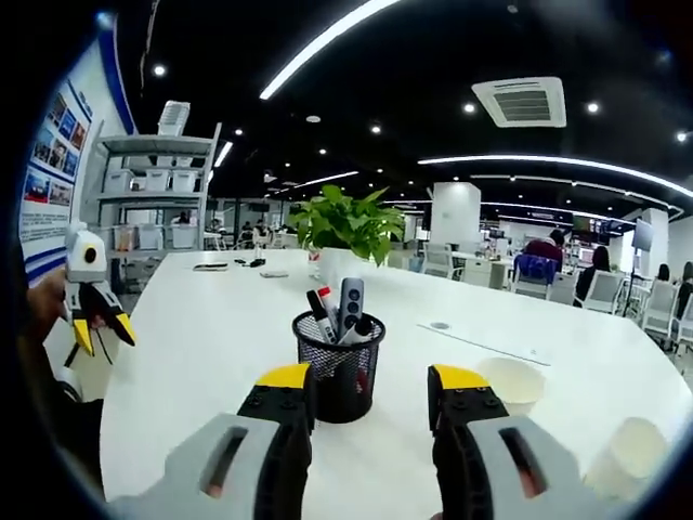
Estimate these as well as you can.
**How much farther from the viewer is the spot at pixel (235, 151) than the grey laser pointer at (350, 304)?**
It's 3607 mm deeper.

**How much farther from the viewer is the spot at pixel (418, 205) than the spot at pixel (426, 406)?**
It's 5231 mm deeper.

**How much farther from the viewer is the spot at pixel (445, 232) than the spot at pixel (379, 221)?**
It's 4311 mm deeper.

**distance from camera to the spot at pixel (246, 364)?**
Roughly 265 mm from the viewpoint.

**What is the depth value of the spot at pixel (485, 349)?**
Depth: 361 mm.

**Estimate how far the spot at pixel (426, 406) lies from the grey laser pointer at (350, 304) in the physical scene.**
Estimated: 151 mm.

